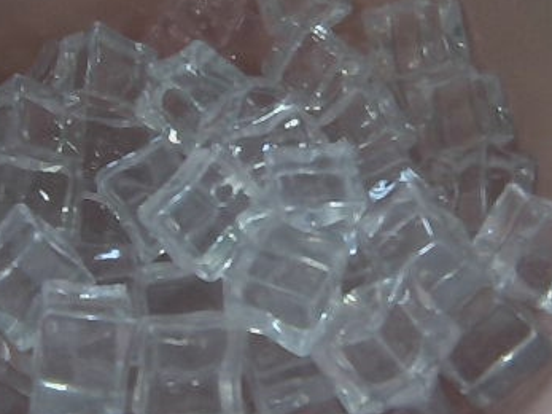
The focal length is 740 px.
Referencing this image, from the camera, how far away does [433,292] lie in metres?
0.190

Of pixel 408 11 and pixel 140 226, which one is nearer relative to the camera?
pixel 140 226

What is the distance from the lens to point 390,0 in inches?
9.81

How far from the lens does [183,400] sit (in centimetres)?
17.1

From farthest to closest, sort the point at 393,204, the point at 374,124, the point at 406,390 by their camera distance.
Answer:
the point at 374,124, the point at 393,204, the point at 406,390

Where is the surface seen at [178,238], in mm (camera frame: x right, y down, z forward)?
(-26, 8, 199)

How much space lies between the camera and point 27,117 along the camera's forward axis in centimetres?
21.7

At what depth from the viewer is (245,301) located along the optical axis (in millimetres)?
186

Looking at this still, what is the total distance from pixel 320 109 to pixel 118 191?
70 mm

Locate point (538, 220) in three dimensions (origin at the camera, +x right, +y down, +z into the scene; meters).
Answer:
(0.070, 0.003, 0.202)

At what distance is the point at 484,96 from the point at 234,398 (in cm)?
12.7

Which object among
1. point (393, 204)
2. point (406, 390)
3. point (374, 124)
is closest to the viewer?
point (406, 390)

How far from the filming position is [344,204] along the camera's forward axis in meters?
0.207

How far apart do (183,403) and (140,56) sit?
0.114m

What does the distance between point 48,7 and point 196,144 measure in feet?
0.249

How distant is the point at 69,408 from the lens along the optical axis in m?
0.166

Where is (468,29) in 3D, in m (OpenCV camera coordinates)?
(0.063, -0.058, 0.245)

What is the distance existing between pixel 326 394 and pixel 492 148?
0.325ft

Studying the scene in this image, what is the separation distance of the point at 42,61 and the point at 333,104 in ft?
0.322

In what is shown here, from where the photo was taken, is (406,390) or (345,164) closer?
(406,390)

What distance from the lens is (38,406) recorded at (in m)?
0.166

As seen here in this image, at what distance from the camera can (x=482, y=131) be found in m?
0.235

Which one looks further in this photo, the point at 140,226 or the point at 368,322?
the point at 140,226
